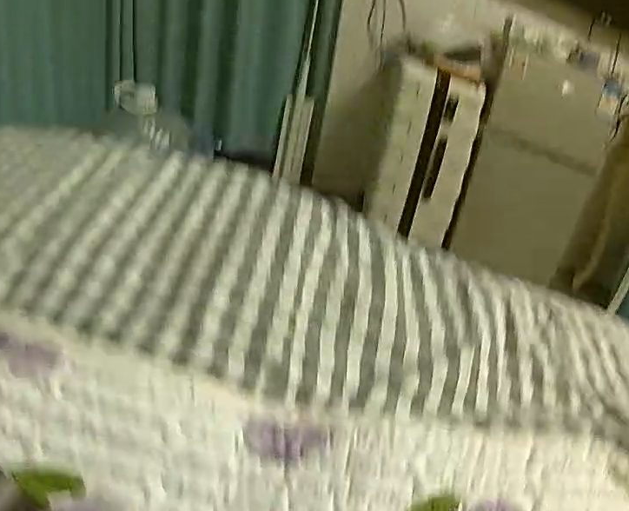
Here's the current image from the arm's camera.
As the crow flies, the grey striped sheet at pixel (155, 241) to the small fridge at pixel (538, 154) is 151 cm.
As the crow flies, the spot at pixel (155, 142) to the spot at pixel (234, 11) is 80 cm.
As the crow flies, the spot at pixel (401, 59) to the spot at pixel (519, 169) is 48 cm.
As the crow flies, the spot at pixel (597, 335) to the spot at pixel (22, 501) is 41 cm.
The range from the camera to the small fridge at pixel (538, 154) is 157 cm.
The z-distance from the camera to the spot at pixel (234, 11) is 195 cm.
